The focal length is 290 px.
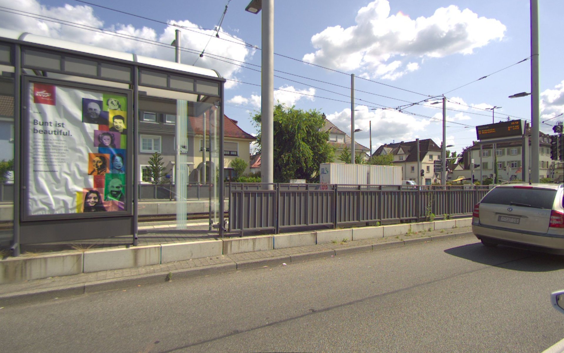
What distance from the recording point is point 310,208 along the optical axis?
6141mm

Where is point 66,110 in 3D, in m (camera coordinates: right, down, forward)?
(-3.04, -0.92, 4.04)

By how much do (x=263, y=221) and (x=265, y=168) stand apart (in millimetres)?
988

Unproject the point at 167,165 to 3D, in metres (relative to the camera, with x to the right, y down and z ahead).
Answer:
(-11.86, -1.26, 29.35)

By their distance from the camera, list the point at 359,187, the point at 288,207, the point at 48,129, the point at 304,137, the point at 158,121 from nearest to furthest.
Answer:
the point at 48,129
the point at 288,207
the point at 359,187
the point at 158,121
the point at 304,137

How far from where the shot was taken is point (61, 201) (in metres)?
4.02

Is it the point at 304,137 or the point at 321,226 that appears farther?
the point at 304,137

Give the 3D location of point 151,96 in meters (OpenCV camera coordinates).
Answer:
(-2.84, -1.68, 6.21)

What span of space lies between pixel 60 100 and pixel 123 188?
139 cm

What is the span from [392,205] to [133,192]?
231 inches

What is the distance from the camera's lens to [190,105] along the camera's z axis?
21.8 feet

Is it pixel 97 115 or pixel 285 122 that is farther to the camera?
pixel 285 122

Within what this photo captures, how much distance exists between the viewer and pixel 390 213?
7.35 meters

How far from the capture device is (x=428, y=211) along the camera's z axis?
320 inches

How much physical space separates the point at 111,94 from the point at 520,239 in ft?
23.4

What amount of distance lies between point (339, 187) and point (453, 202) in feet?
14.7

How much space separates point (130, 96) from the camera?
4403 mm

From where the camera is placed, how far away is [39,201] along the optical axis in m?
3.89

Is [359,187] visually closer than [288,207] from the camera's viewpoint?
No

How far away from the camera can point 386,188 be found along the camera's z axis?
7.26 meters

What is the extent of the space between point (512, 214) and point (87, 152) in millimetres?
7228

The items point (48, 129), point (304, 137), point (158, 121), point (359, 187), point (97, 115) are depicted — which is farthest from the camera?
point (304, 137)

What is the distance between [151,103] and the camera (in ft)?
20.4
